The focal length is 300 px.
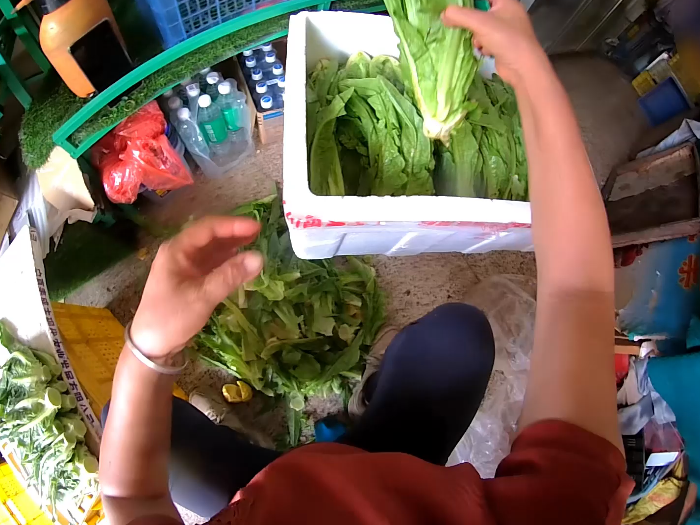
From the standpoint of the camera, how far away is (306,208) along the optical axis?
32.9 cm

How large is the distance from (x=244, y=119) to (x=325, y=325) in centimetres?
57.2

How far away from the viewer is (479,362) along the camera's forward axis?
36.4 centimetres

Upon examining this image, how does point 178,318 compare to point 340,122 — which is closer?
point 178,318

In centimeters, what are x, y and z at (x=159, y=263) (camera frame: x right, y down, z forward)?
(-14.3, 0.0, 19.4)

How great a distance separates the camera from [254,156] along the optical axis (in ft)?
2.668

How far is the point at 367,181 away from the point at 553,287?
1.075ft

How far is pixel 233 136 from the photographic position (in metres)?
0.802

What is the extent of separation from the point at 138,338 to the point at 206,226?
10.3 cm

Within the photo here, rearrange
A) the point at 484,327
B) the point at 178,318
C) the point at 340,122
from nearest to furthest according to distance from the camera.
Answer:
1. the point at 178,318
2. the point at 484,327
3. the point at 340,122

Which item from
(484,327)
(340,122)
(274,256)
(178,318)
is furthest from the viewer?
(274,256)

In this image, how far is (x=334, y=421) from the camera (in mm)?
690

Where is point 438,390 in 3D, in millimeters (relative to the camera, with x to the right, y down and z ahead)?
(118, 167, 361)

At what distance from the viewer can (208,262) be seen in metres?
0.251

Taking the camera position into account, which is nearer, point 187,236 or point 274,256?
point 187,236

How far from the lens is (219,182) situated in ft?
2.578

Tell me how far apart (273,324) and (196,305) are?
0.447 metres

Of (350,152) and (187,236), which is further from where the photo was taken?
(350,152)

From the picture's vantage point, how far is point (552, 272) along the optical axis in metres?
0.237

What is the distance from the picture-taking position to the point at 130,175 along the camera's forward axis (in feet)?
1.707

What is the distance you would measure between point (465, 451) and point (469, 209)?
668mm

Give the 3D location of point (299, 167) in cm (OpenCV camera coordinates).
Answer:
(-5.8, -11.0, 33.4)

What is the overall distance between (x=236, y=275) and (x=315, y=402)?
60.6 centimetres
